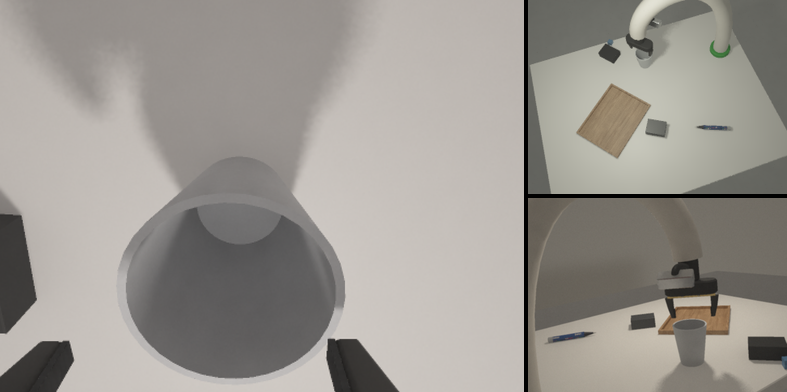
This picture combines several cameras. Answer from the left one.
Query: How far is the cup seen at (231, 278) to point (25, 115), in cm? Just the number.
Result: 13.1
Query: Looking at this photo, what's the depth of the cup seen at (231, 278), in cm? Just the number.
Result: 18.0
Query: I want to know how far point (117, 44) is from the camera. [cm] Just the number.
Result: 17.4
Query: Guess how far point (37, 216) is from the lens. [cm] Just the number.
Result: 20.2
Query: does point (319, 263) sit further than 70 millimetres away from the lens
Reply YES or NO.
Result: YES
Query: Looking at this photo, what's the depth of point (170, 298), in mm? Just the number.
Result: 147
